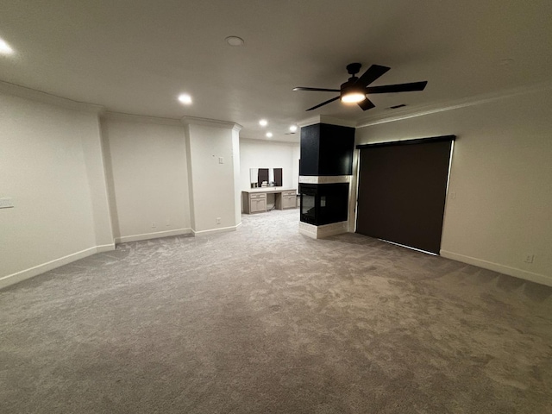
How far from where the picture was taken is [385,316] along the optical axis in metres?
2.33

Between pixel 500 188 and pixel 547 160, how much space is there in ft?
1.86

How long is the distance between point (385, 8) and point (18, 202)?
4929mm

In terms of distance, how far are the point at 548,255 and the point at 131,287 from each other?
18.9 feet

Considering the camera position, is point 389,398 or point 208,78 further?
point 208,78

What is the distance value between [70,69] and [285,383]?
3.95 meters

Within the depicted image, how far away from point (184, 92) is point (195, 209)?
2640 mm

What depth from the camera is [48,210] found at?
343 cm

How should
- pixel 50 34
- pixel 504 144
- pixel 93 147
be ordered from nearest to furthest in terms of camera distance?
pixel 50 34, pixel 504 144, pixel 93 147

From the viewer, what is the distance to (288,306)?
2488 millimetres

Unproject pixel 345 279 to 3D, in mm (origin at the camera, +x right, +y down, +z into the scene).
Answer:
(1007, 1045, 3127)

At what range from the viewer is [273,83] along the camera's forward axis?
9.51 ft

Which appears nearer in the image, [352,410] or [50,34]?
[352,410]

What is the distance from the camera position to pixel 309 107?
4.07 m

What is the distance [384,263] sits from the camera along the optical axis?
12.0 ft

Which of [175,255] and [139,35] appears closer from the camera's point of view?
[139,35]

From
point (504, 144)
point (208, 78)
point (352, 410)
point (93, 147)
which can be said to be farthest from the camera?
point (93, 147)

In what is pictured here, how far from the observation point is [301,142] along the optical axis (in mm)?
5227

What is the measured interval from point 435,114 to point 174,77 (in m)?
4.39

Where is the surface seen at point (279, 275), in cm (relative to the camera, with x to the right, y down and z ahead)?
(6, 103, 323)

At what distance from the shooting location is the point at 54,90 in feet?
10.5

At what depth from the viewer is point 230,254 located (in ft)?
13.3

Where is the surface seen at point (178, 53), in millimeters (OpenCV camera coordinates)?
(-982, -1549, 2182)
